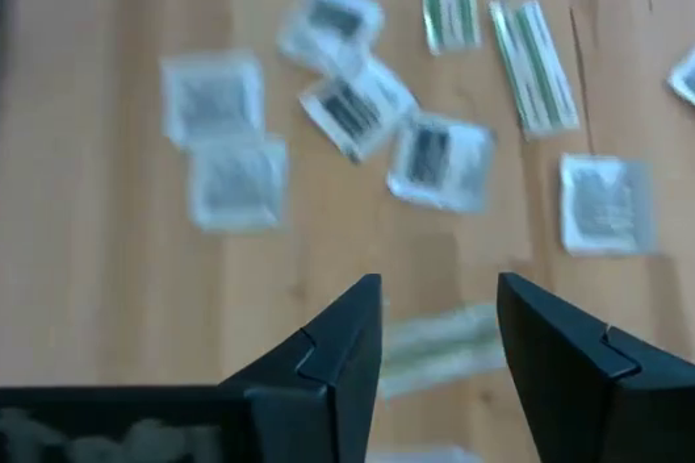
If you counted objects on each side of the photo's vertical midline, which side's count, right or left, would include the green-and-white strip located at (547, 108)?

Right.

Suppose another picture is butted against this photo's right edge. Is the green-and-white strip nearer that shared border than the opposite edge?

Yes.

